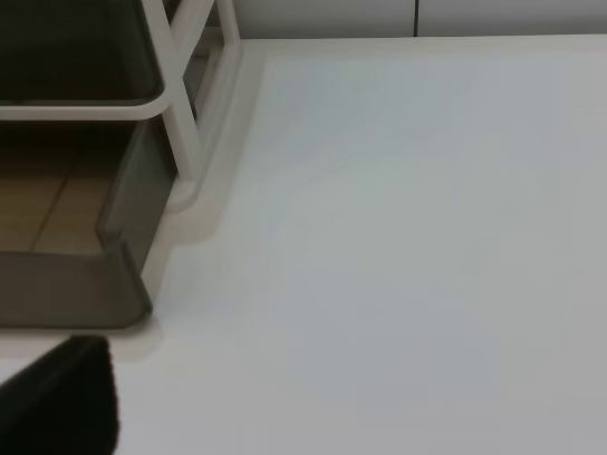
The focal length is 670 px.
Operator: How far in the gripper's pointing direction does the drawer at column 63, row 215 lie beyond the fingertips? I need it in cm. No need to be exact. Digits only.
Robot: 36
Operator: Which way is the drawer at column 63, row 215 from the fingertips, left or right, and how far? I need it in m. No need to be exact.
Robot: 0.22 to the left
